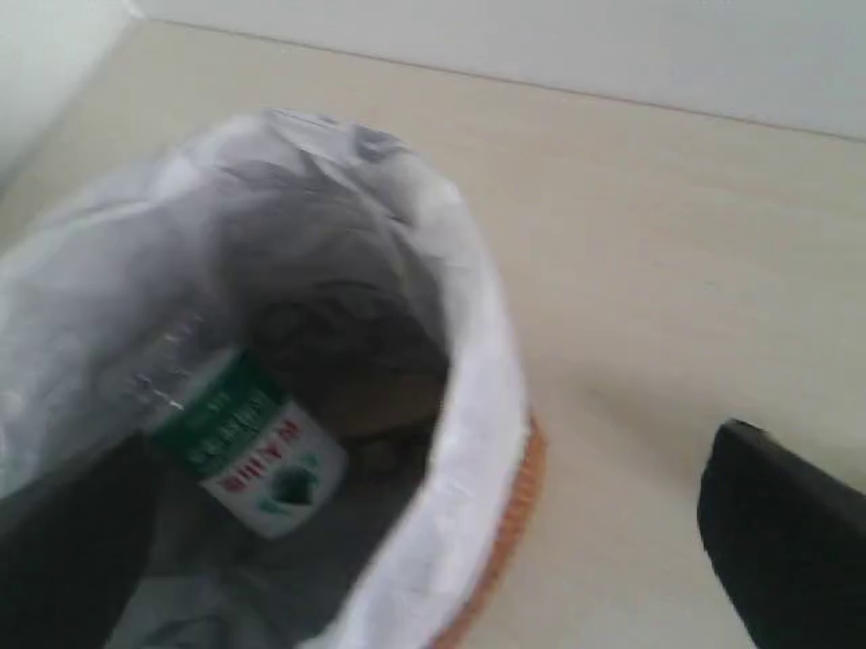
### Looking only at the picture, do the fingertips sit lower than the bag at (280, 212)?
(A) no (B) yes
(B)

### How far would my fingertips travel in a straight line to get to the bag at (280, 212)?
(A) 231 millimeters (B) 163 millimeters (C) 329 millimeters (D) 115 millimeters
(A)

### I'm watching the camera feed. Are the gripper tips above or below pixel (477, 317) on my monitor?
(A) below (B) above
(A)

